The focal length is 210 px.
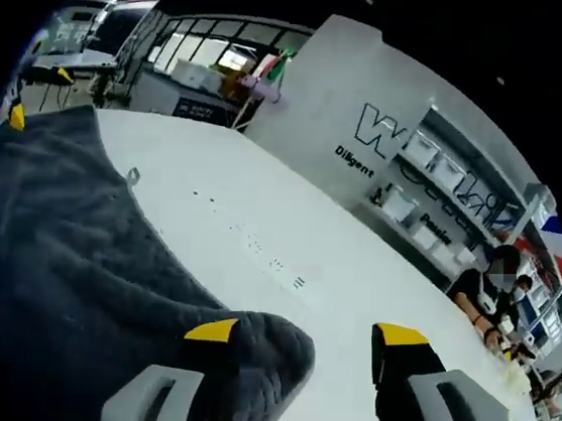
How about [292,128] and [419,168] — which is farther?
[292,128]

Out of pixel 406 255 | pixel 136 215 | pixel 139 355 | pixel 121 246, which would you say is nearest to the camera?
pixel 139 355

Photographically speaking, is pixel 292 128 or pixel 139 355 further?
pixel 292 128

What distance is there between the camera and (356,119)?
2.251m

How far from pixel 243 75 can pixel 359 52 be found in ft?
4.846

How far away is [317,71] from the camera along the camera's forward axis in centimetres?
222.5

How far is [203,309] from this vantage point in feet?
0.522

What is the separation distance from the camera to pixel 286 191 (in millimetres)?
605

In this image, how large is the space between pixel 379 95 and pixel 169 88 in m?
2.332

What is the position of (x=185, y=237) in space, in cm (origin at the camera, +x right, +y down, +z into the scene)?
(-12.3, 3.2, 25.3)

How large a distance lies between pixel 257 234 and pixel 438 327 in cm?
52.1

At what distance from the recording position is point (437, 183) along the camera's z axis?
4.788 feet

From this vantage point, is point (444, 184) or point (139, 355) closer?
point (139, 355)

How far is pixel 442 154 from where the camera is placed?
1.448 meters

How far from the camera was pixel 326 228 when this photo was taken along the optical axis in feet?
1.774

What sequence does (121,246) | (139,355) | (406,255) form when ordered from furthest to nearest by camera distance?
(406,255) > (121,246) > (139,355)

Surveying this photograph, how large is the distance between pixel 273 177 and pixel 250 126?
226.7 centimetres

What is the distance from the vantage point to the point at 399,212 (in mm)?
1825

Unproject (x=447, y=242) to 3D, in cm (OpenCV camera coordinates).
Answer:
(198.4, 34.6, 197.6)

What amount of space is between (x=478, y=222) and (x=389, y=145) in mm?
1297

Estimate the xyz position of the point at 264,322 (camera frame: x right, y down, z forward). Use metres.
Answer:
(-0.016, 0.099, 0.170)

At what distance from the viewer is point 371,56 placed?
1.963m

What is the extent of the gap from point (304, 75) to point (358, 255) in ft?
8.367
